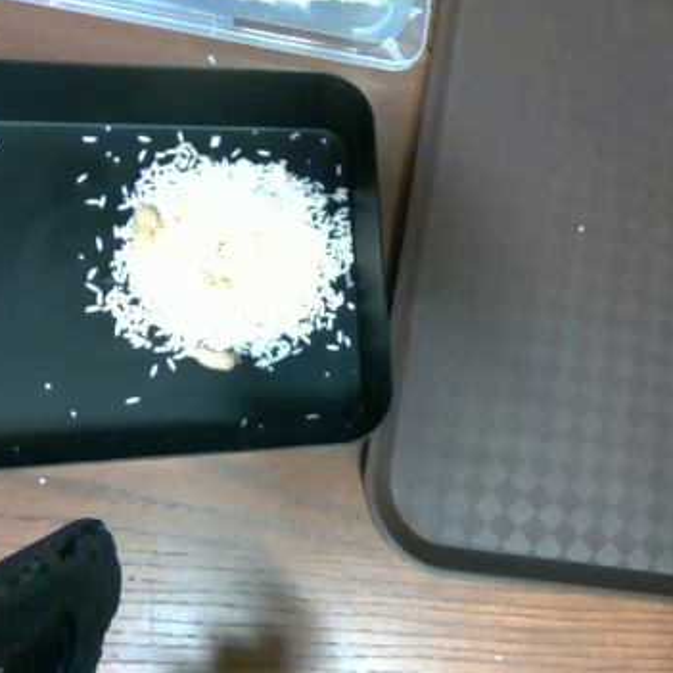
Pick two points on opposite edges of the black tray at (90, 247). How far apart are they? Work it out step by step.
Physical span ≈ 18.8 cm
Edges: (90, 66), (90, 459)
Span in the image = 459 - 66 = 393 px
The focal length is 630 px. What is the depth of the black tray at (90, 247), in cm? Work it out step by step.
Depth = focal length * physical span / span in the image = 630 * 18.8 / 393 = 30.1 cm
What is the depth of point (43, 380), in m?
0.298
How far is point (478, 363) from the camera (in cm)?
34.3
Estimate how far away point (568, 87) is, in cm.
38.9
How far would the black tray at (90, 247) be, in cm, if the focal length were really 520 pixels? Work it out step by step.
Depth = focal length * physical span / span in the image = 520 * 18.8 / 393 = 24.9 cm
